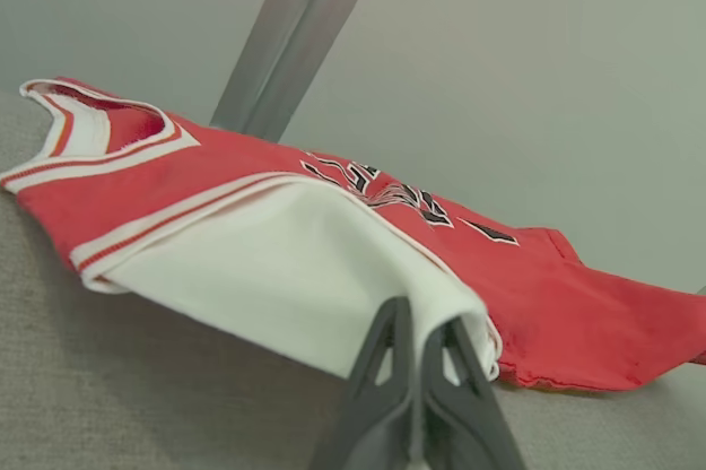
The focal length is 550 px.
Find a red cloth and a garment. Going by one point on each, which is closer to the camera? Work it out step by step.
Red cloth: pixel (602, 330), depth ≈ 33.4 cm
Garment: pixel (266, 234), depth ≈ 14.3 cm
Depths: 14.3 < 33.4
Closer to the camera: garment
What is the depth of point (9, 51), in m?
0.454
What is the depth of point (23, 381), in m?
0.141
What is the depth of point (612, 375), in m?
0.326
